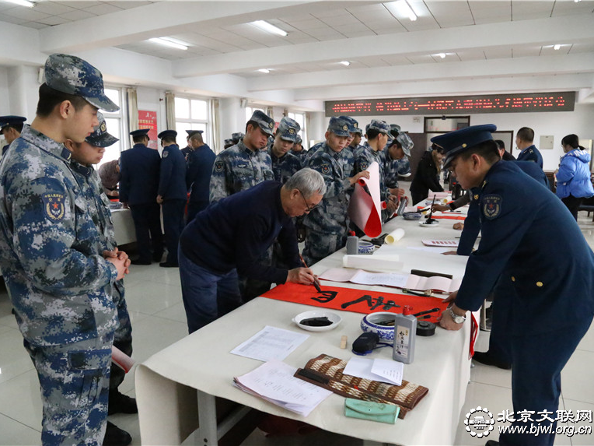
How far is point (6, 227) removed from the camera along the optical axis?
1297 mm

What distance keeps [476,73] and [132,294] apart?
898cm

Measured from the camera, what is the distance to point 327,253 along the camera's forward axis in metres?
3.35

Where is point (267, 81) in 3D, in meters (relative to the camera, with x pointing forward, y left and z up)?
(11.67, 0.81, 3.83)

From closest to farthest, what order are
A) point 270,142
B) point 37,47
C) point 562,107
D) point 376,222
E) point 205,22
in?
point 376,222, point 270,142, point 205,22, point 37,47, point 562,107

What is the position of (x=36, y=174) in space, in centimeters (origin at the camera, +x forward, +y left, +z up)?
(123, 76, 14)

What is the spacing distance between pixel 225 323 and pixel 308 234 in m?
1.74

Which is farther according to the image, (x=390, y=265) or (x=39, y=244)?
(x=390, y=265)

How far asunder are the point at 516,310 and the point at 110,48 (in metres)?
8.35

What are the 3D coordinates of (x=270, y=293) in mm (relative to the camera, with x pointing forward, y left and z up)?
(2106, 128, -345)

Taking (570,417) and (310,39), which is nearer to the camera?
(570,417)

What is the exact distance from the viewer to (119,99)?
31.0 feet

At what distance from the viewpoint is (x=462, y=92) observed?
1215 centimetres

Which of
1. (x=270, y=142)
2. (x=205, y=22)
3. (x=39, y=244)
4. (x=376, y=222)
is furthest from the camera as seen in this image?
(x=205, y=22)

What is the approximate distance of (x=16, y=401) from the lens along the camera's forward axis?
240 cm

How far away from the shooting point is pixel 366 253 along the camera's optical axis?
2877 millimetres

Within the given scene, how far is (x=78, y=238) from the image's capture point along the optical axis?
1.38 m

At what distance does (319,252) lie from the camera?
3365 millimetres

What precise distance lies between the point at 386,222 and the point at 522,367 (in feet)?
8.76

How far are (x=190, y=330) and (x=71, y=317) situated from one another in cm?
94

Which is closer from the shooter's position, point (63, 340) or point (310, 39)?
point (63, 340)

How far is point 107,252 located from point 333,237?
6.65ft

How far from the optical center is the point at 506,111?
1121 cm
